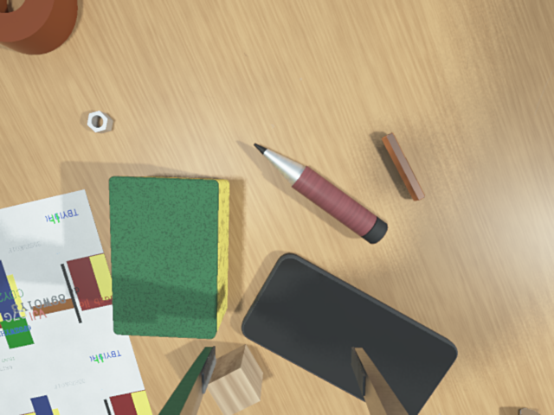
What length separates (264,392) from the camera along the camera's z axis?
8.56 inches

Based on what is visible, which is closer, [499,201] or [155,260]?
[155,260]

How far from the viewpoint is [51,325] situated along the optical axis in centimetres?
21.5

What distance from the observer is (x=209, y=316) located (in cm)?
17.0

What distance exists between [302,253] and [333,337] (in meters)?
0.065

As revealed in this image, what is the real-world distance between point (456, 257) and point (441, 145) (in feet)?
0.267

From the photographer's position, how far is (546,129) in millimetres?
192

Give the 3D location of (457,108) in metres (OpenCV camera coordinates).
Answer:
(0.124, -0.068, 0.192)

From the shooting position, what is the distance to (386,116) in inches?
7.60

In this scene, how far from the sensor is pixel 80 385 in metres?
0.220

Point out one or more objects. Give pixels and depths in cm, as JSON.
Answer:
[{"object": "nut", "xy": [94, 122], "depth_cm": 19.4}, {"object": "marker", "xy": [328, 197], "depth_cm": 18.2}, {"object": "block", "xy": [235, 380], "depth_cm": 18.7}, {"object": "phone", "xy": [338, 321], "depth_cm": 20.1}, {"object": "sponge", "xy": [169, 255], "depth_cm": 16.6}]

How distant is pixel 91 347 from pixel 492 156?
329 mm

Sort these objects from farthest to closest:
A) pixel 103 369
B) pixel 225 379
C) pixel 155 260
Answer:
pixel 103 369 → pixel 225 379 → pixel 155 260

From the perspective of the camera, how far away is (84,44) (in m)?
0.192

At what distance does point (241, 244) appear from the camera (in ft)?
0.673

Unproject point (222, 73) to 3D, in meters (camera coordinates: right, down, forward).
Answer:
(-0.038, -0.092, 0.192)

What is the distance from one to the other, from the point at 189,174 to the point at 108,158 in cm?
5.9

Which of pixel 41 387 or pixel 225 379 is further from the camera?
pixel 41 387
